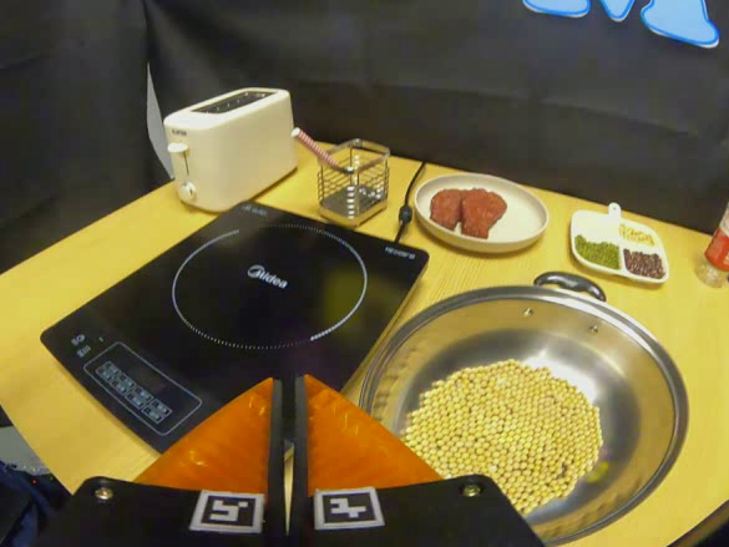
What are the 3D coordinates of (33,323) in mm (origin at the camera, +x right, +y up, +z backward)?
(-366, -83, -336)

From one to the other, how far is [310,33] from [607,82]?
0.57m

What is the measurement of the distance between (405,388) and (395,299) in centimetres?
9.5

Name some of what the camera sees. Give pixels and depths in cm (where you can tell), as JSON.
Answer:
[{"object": "steel pot", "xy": [479, 333], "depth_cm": 35.9}, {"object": "white toaster", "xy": [229, 146], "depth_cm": 50.5}, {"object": "wire basket", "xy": [352, 181]}, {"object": "black induction cooktop", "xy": [242, 308], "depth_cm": 34.0}, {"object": "small divided dish", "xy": [618, 246], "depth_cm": 50.7}, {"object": "wooden table", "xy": [728, 345]}]

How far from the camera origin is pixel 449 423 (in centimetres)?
30.8

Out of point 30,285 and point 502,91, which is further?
point 502,91

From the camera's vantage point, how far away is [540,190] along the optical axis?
2.208 ft

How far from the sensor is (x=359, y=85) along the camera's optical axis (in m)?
0.70

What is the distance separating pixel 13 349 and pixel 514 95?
831 mm

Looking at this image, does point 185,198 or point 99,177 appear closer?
point 185,198

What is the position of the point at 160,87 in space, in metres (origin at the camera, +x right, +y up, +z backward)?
(-0.519, 0.543, -0.829)

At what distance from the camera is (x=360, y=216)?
21.80 inches

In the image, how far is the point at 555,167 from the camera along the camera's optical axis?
637mm

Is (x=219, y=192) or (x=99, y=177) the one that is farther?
(x=99, y=177)

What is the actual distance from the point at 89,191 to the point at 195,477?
1.08m

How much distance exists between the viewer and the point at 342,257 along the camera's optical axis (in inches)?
16.35

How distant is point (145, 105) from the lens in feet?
2.95

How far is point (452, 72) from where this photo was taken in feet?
2.01
